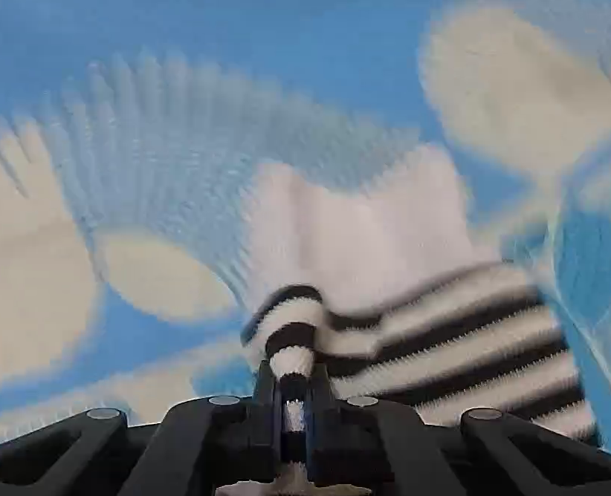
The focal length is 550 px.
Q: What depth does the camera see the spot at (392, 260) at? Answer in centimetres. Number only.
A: 15.6
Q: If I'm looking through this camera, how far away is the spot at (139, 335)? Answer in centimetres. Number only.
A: 16.2
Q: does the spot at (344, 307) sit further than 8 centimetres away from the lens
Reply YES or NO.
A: YES.
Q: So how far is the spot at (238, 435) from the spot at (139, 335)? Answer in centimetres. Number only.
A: 8.2
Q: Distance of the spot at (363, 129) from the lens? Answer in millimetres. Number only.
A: 217
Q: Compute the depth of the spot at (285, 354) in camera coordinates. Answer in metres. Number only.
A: 0.128
